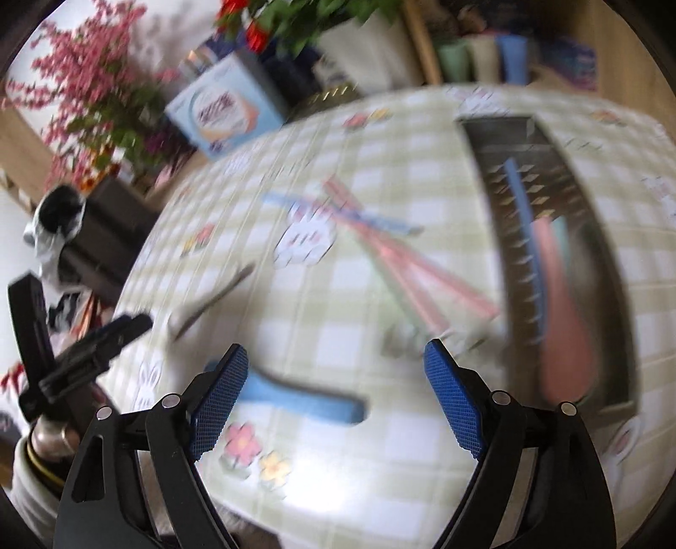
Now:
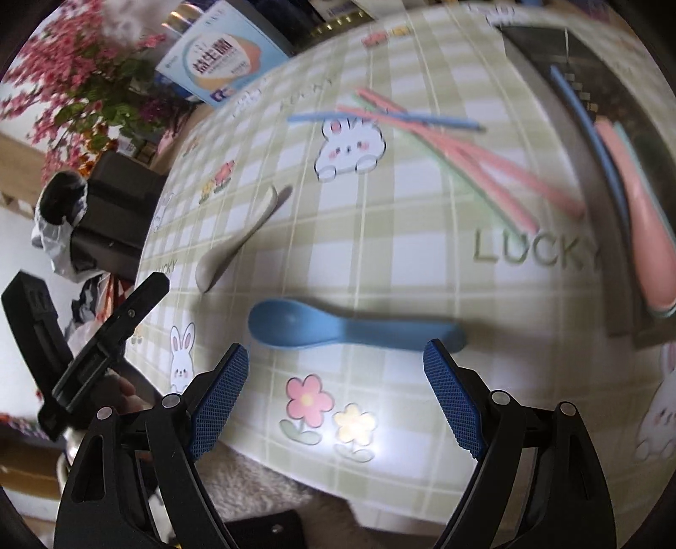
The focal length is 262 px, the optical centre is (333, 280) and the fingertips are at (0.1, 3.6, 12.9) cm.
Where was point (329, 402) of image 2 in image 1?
[258, 447]
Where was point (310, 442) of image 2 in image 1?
[241, 477]
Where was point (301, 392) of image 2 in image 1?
[237, 436]
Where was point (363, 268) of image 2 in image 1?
[295, 347]
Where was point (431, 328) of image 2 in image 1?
[340, 403]
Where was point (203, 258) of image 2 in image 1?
[176, 309]
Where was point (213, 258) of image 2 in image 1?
[185, 312]
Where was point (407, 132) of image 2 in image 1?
[352, 231]
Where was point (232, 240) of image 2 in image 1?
[201, 300]
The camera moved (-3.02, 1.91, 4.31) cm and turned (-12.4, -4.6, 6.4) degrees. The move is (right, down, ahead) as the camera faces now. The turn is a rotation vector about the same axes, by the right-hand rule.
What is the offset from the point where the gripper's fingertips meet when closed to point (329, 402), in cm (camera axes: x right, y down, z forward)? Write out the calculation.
In image 1: (258, 447)
Lens distortion: too large to triangulate
Depth by eye ~ 16.3 cm
Right of the camera ~ -0.2 cm
Down from the camera ~ 8.2 cm
Offset = (right, down, depth) - fingertips = (-0.2, 8.2, 16.3) - (0.1, 3.6, 12.9) = (-0.3, 4.6, 3.4) cm
Is that point where the fingertips would close? no
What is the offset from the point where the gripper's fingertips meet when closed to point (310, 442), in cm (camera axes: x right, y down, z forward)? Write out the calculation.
In image 1: (241, 477)
Lens distortion: too large to triangulate
Depth by eye ~ 16.2 cm
Right of the camera ~ -1.6 cm
Down from the camera ~ 11.6 cm
Offset = (right, down, depth) - fingertips = (-1.6, 11.6, 16.2) - (0.1, 3.6, 12.9) = (-1.7, 8.0, 3.3) cm
Is that point where the fingertips would close? no
